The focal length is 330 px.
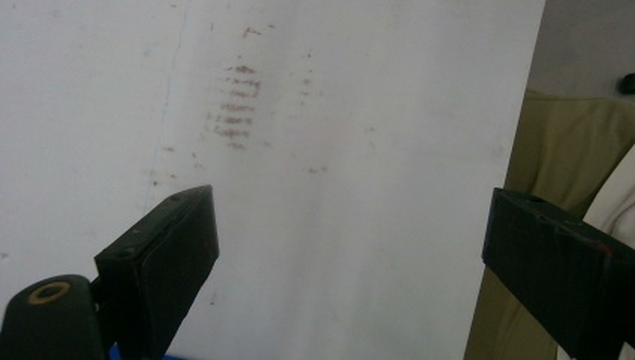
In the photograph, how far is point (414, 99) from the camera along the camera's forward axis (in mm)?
279

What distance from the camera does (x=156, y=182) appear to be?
0.28m

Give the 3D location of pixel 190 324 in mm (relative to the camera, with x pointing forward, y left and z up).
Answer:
(282, 111, -125)

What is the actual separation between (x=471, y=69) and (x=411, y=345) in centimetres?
24.3

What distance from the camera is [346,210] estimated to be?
0.28 m

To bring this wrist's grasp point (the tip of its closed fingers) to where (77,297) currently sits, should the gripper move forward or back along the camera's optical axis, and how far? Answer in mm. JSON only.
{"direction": "back", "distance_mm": 56}

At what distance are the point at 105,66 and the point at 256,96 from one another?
137mm

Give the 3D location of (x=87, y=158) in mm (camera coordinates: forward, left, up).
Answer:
(284, 203, 20)

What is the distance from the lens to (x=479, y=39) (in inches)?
10.95

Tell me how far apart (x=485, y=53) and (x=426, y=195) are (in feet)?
0.44

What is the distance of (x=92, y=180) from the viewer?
28.4cm

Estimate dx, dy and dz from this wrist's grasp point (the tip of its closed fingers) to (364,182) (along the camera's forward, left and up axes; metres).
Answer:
(0.166, -0.031, 0.006)

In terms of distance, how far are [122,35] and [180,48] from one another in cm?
5.4

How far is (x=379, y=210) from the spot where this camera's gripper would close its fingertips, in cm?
17.2

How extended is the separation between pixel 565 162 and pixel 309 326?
0.34 meters

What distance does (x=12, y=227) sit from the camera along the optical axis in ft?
0.94

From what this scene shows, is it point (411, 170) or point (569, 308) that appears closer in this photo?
point (569, 308)

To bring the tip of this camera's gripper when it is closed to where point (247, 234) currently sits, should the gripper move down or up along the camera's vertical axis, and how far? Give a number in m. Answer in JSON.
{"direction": "down", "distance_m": 0.039}

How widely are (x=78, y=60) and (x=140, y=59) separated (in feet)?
0.18

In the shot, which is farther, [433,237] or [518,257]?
[433,237]

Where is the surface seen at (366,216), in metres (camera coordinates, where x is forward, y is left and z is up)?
(0.279, -0.041, -0.031)

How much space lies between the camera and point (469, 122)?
10.97 inches

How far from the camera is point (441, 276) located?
10.97 inches

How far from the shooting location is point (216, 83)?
0.925 ft
